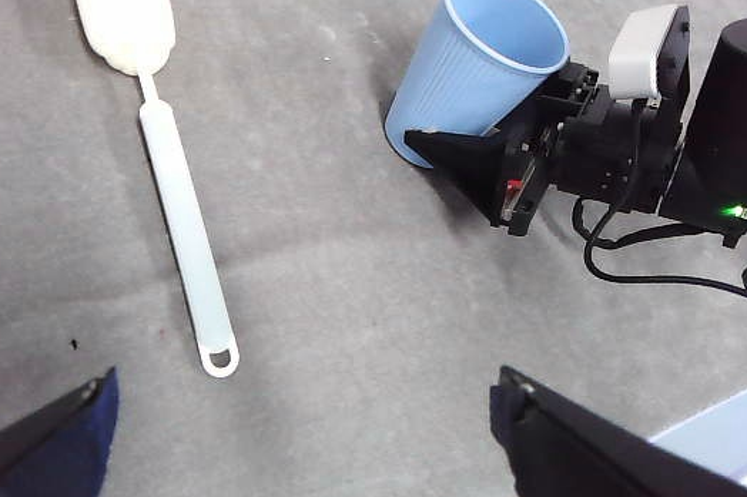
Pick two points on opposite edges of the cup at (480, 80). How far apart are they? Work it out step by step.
Real size ≈ 7.1 cm
Edge pixels: (415, 51), (523, 100)
Size in pixels = √((523 - 415)² + (100 - 51)²) = 119 px
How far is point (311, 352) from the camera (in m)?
0.359
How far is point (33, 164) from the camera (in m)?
0.359
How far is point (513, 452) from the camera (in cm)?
12.2
